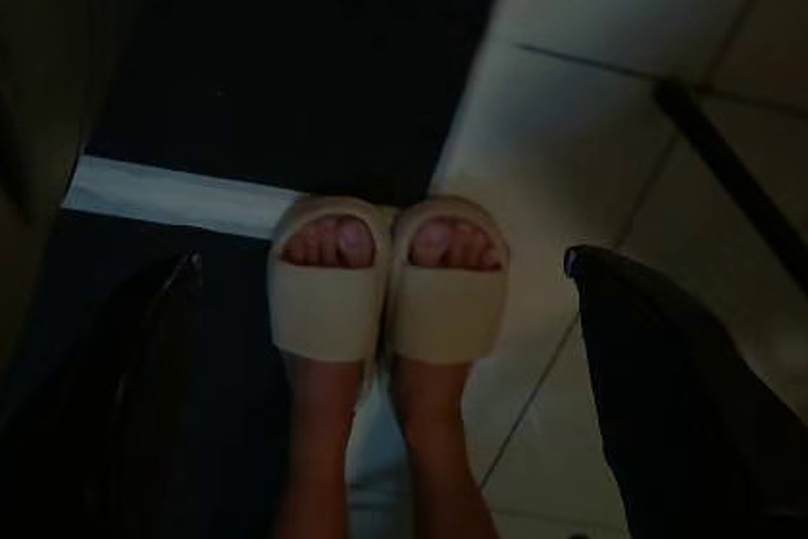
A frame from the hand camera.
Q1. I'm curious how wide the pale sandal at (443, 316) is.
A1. about 0.095 m

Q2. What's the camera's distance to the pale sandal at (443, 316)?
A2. about 0.625 m

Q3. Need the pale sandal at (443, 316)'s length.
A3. about 0.134 m

